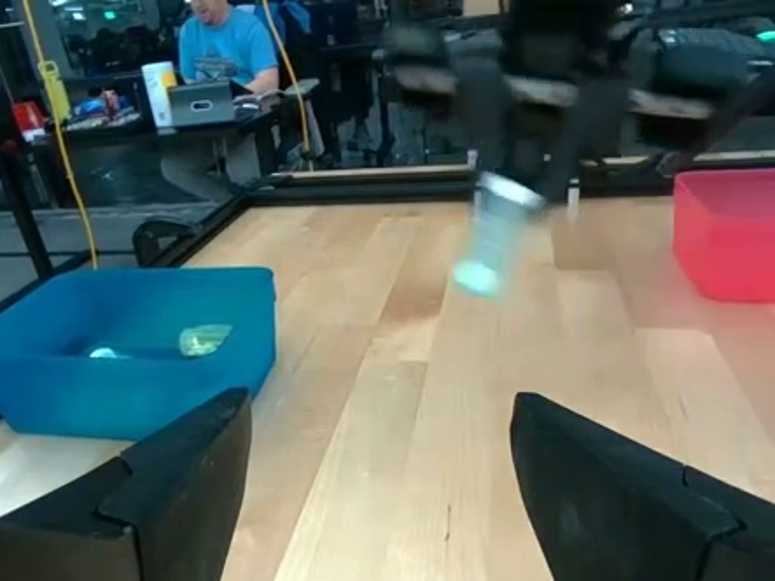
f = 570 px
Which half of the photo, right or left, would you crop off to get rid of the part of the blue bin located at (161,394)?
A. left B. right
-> A
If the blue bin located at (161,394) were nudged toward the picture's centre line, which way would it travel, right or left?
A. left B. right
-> B
